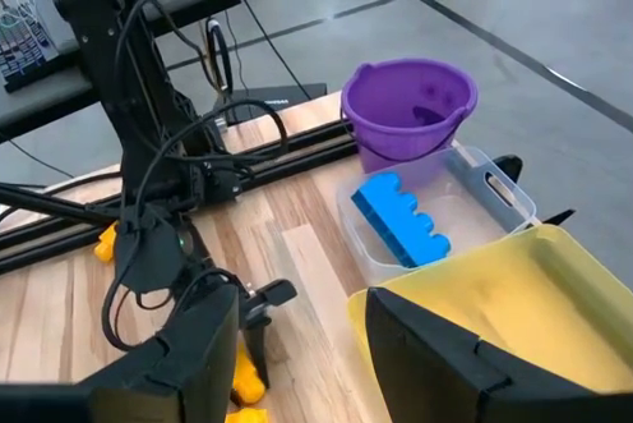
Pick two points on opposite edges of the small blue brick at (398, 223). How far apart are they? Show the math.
Physical size ≈ 5.0 cm
Endpoints: (381, 237), (414, 212)
Apparent size = sqrt((414 - 381)^2 + (237 - 212)^2) = 41 px
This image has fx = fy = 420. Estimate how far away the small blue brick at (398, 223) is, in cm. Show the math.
Depth = focal length * physical size / apparent size = 420 * 5.0 / 41 = 51.2 cm
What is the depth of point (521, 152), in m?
1.799
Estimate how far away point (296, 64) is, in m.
2.593
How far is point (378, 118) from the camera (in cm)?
62.6
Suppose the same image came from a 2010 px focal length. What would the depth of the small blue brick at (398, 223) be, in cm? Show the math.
Depth = focal length * physical size / apparent size = 2010 * 5.0 / 41 = 245.1 cm
